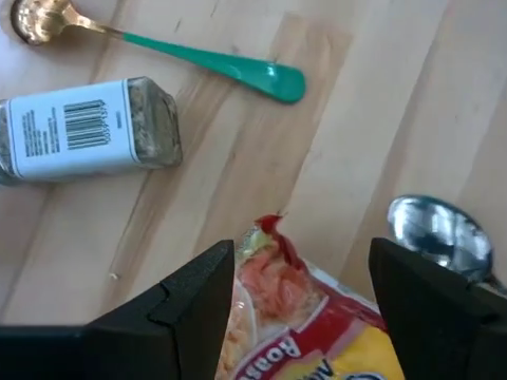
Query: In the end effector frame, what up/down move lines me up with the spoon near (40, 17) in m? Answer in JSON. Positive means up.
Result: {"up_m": 0.084}
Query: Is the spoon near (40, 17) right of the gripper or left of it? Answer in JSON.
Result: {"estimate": "left"}
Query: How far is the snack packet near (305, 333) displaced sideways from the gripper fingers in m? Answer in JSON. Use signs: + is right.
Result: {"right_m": 0.005}
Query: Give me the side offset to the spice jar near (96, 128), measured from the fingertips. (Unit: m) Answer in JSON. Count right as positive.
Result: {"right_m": -0.094}
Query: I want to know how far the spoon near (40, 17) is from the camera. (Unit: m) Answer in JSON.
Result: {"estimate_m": 0.193}
